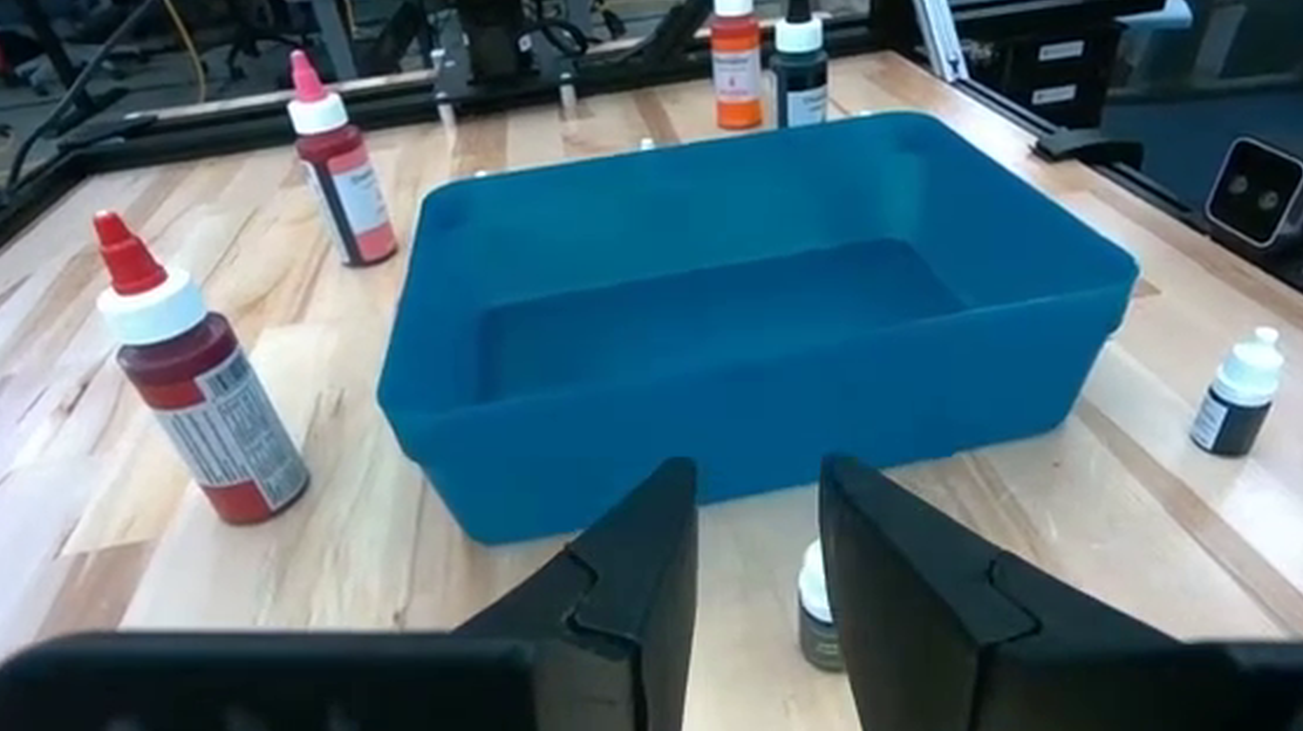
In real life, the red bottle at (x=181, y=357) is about 0.12m long.
